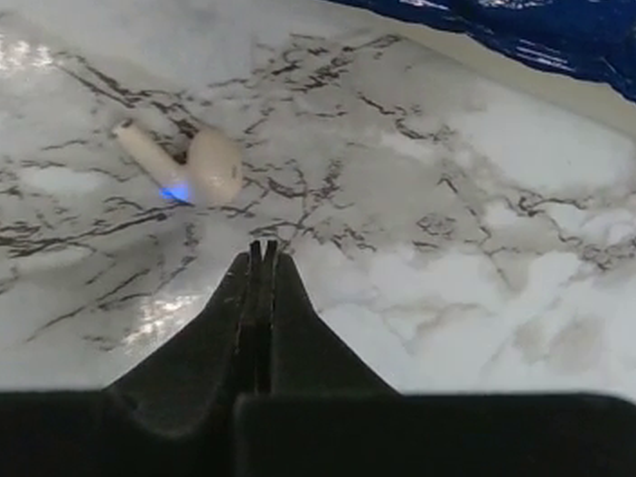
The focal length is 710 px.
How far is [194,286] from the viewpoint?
178 mm

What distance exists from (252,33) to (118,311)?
7.5 cm

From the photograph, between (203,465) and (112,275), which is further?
(112,275)

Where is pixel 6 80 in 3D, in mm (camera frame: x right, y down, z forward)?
(-67, -34, 147)

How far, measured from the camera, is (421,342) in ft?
0.714

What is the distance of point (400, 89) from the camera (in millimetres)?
198

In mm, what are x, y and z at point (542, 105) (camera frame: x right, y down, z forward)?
(72, -43, 225)

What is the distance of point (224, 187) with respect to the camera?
163 millimetres

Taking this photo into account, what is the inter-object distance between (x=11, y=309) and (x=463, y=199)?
0.425 feet

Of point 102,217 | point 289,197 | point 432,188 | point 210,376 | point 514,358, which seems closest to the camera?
point 210,376

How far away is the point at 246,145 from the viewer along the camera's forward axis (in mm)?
178

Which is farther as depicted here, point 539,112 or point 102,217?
point 539,112

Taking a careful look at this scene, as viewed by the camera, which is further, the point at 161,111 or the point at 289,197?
the point at 289,197

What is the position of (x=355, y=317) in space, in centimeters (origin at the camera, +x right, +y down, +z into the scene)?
(1.0, 2.2, 20.4)

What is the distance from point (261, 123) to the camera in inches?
7.03

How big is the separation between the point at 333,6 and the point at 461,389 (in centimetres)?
12.4

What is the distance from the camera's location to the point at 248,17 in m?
0.172

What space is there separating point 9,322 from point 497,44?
12.5 centimetres

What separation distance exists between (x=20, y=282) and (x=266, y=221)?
6.1cm

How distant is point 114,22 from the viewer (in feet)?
0.512

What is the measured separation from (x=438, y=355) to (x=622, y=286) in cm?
8.4

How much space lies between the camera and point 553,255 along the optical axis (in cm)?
23.9

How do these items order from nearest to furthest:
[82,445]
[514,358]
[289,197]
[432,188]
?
1. [82,445]
2. [289,197]
3. [432,188]
4. [514,358]
